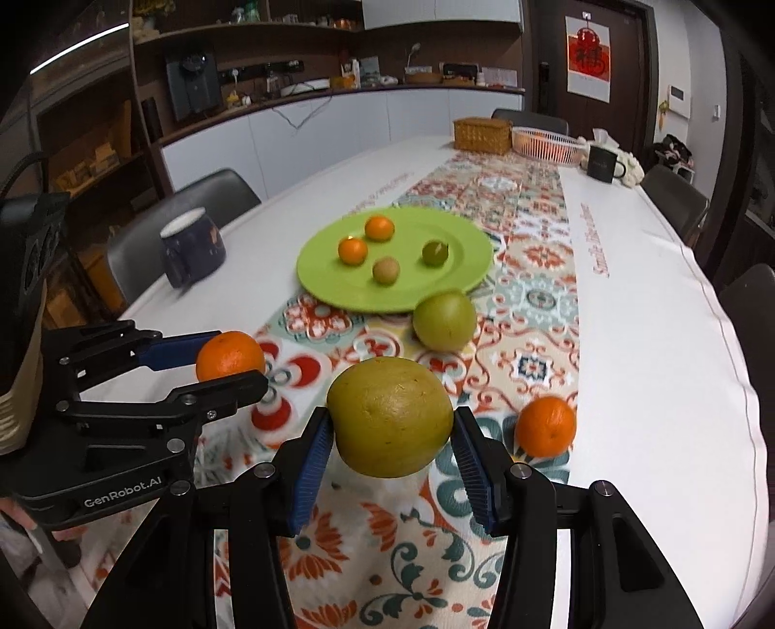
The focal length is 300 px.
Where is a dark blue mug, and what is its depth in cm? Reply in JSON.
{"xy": [192, 248], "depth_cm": 32.5}
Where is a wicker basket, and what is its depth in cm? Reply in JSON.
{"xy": [482, 134], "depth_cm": 70.2}
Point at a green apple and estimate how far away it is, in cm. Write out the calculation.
Pixel: (443, 321)
Endpoints: (414, 330), (477, 317)
Size in the image = √((477 − 414)² + (330 − 317)²) = 64 px
Actual size ≈ 4.8 cm
Depth = focal length × actual size ÷ size in the image = 300 × 4.8 ÷ 64 = 22.5 cm
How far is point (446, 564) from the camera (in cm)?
13.0
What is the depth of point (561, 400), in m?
0.158
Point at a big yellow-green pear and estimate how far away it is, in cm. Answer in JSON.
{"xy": [390, 417], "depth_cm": 9.6}
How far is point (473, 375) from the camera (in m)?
0.222
